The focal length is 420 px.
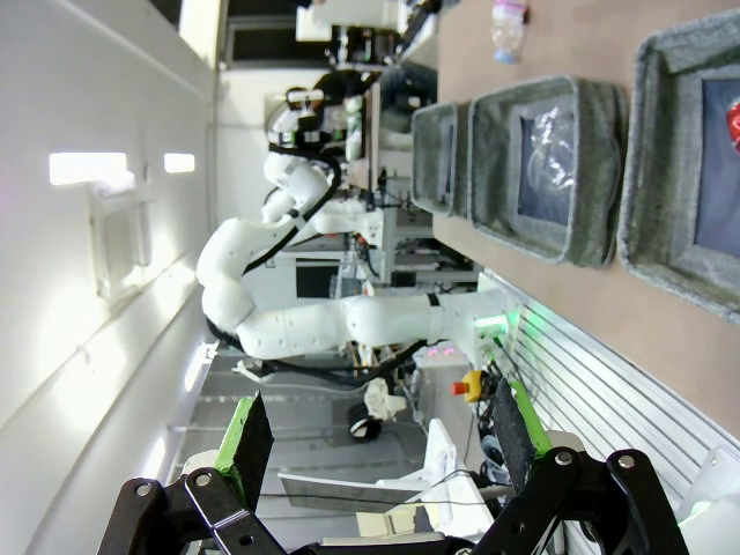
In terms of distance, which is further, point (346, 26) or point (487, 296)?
point (346, 26)

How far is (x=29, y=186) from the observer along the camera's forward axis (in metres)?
1.644

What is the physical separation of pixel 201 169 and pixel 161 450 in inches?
143.07

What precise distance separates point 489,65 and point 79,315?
2.496m

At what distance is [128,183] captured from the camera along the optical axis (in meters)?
2.946

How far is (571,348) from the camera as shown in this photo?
73.4 centimetres

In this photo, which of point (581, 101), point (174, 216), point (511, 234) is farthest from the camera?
point (174, 216)

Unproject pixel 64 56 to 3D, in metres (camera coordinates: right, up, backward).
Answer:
(-1.881, 1.431, -1.822)

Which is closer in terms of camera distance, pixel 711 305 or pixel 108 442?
pixel 711 305

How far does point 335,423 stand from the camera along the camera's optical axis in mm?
4208

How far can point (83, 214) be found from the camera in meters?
2.248

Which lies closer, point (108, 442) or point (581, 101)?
point (581, 101)

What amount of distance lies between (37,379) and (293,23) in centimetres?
577.8

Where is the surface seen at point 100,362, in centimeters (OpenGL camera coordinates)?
(-172.5, -48.1, -230.8)

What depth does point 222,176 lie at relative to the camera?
5.635 meters

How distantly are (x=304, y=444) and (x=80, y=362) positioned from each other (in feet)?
7.918

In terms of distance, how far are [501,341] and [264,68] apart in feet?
19.299

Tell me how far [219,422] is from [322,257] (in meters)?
2.065

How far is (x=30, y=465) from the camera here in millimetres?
1388

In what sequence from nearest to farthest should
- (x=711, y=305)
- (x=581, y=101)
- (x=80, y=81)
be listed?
(x=711, y=305), (x=581, y=101), (x=80, y=81)

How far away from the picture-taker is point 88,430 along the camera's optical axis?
2.004m

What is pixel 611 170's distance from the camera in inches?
16.07

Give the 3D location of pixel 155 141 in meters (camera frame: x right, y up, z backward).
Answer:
(-2.045, 1.401, -3.541)
